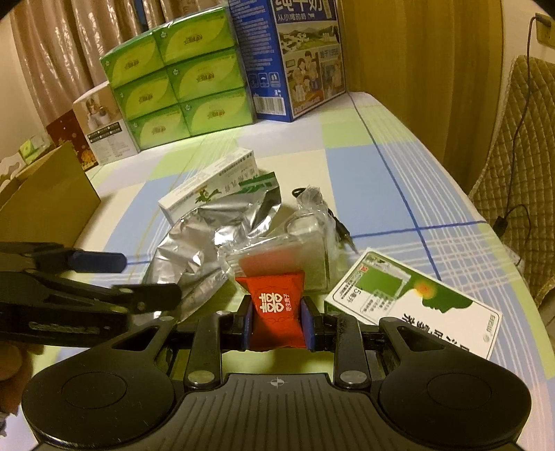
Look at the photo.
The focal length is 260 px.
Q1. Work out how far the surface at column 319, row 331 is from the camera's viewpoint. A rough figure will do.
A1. 4 inches.

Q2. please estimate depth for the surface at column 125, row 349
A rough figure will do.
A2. 3 inches.

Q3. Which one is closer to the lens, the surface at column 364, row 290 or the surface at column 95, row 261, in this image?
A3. The surface at column 364, row 290.

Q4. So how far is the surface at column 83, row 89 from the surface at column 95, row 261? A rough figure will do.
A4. 64 inches.

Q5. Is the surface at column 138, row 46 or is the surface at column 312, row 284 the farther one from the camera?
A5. The surface at column 138, row 46.

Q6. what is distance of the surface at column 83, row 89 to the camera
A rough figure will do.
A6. 41 inches.

